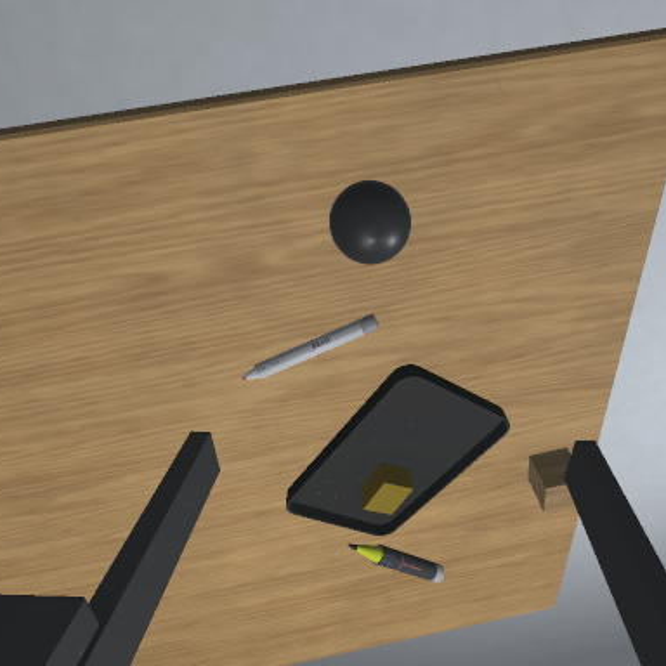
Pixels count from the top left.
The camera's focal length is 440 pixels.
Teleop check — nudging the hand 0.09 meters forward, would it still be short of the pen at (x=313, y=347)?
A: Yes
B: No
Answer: A
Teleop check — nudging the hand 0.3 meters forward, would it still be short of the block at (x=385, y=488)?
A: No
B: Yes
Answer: A
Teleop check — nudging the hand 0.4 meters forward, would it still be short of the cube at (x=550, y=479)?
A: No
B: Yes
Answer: A
